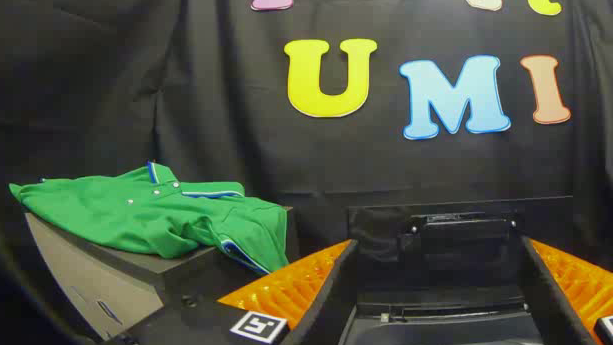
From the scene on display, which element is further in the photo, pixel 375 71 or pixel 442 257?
pixel 375 71

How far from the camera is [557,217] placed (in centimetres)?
37.3

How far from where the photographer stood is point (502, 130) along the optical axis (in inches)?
34.79

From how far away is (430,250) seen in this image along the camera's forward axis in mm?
437

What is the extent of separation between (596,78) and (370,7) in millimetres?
921

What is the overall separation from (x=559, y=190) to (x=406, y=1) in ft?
3.17

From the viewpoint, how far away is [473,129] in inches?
35.69

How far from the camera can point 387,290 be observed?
18.60 inches

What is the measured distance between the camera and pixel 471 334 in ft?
1.29

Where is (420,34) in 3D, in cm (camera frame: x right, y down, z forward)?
(36.4, -53.9, 97.2)

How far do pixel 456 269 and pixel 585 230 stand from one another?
871 millimetres

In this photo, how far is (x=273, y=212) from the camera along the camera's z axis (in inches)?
17.97

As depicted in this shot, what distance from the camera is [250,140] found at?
1089 millimetres

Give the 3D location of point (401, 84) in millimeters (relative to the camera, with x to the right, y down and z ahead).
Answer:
(297, -324, 983)

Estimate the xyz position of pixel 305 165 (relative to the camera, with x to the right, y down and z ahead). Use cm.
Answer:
(-0.4, -2.5, 105.1)

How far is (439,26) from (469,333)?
105.8 centimetres

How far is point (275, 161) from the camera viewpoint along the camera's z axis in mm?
1071

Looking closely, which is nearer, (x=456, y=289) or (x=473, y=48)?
(x=456, y=289)

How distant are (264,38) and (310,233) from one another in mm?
769

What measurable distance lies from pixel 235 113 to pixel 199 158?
21.5cm

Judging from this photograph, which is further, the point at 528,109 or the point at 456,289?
the point at 528,109
